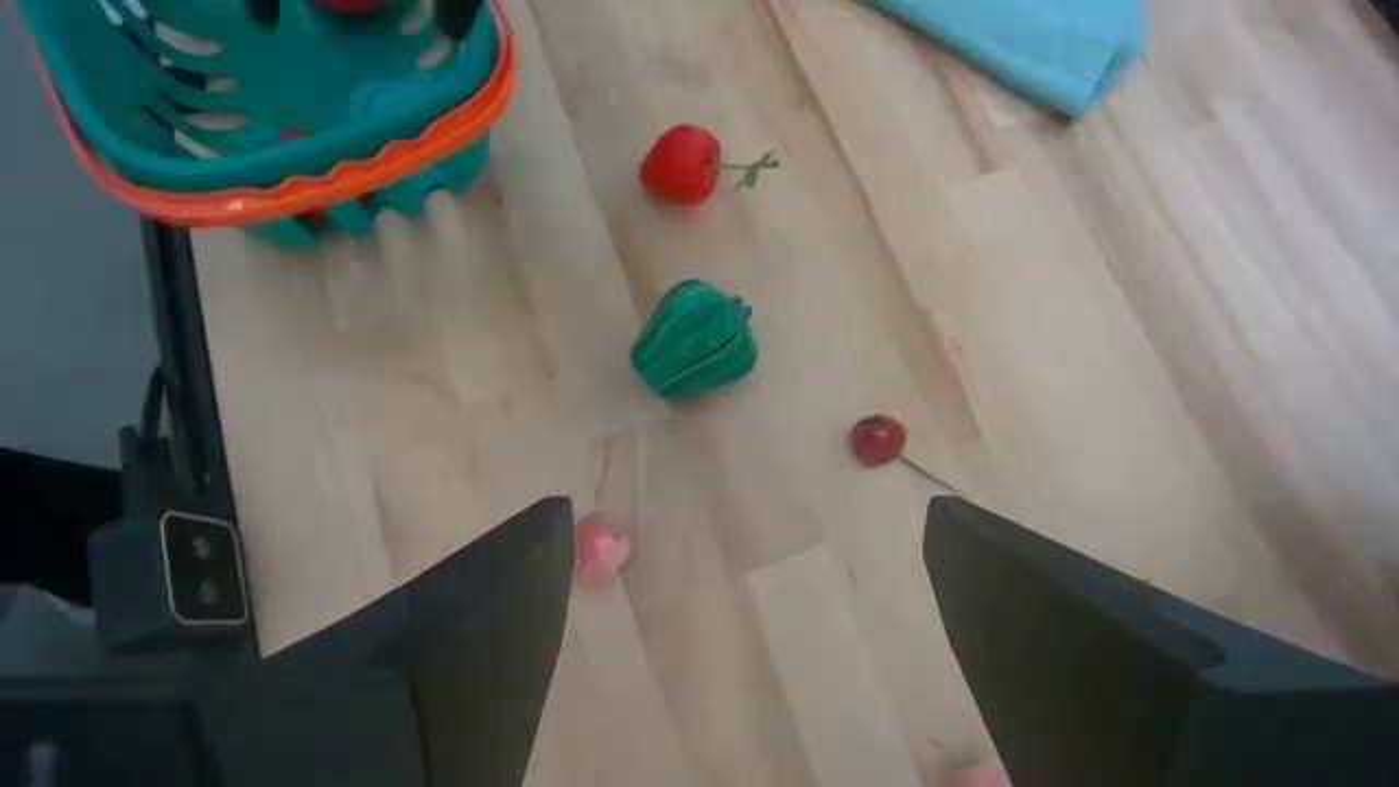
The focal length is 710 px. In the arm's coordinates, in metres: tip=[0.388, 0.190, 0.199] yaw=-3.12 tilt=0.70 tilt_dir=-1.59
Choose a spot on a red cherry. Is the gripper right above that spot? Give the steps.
Red cherry: pixel (877, 433)
Going straight down, the gripper lands at: (704, 598)
Offset right in the image ≈ 0.080 m
Offset up in the image ≈ 0.071 m
Image right, in the arm's axes = (cos(yaw), sin(yaw)) = (cos(-3.12), sin(-3.12)) = (-1.000, -0.022)
Image up, in the arm's axes = (-sin(yaw), cos(yaw)) = (0.022, -1.000)
Move = offset right × image right + offset up × image up = 0.080 × (-1.000, -0.022) + 0.071 × (0.022, -1.000) = (-0.078, -0.073) m
New position = tip + move = (0.388, 0.190) + (-0.078, -0.073) = (0.310, 0.117) m
Distance to move = √((-0.078)² + (-0.073)²) = 0.107 m
Lined up (within 0.02 m)? 0.107 ≥ 0.02, so no
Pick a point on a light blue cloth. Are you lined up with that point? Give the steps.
Light blue cloth: pixel (1056, 47)
Going straight down, the gripper lands at: (704, 598)
Offset right in the image ≈ 0.208 m
Offset up in the image ≈ 0.309 m
Image right, in the arm's axes = (cos(yaw), sin(yaw)) = (cos(-3.12), sin(-3.12)) = (-1.000, -0.022)
Image up, in the arm's axes = (-sin(yaw), cos(yaw)) = (0.022, -1.000)
Move = offset right × image right + offset up × image up = 0.208 × (-1.000, -0.022) + 0.309 × (0.022, -1.000) = (-0.201, -0.314) m
New position = tip + move = (0.388, 0.190) + (-0.201, -0.314) = (0.187, -0.124) m
Distance to move = √((-0.201)² + (-0.314)²) = 0.373 m
Lined up (within 0.02 m)? 0.373 ≥ 0.02, so no
